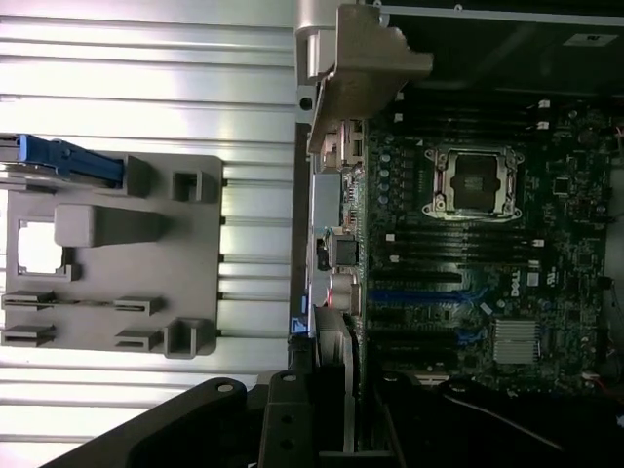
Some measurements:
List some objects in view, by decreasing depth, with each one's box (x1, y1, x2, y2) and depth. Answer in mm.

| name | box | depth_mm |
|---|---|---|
| gray plastic tray | [3, 154, 222, 359] | 395 |
| black RAM slot | [399, 250, 526, 261] | 384 |
| silver heatsink | [493, 319, 538, 365] | 384 |
| black RAM slot | [386, 240, 543, 254] | 383 |
| green computer motherboard | [343, 90, 618, 393] | 383 |
| black RAM slot | [402, 254, 528, 268] | 382 |
| black RAM slot | [395, 223, 537, 237] | 382 |
| silver CPU socket | [422, 146, 525, 222] | 380 |
| black RAM slot | [395, 230, 532, 243] | 380 |
| black RAM slot | [404, 112, 530, 134] | 380 |
| black RAM slot | [387, 235, 543, 250] | 380 |
| black RAM slot | [390, 101, 535, 124] | 379 |
| black RAM slot | [392, 122, 535, 143] | 378 |

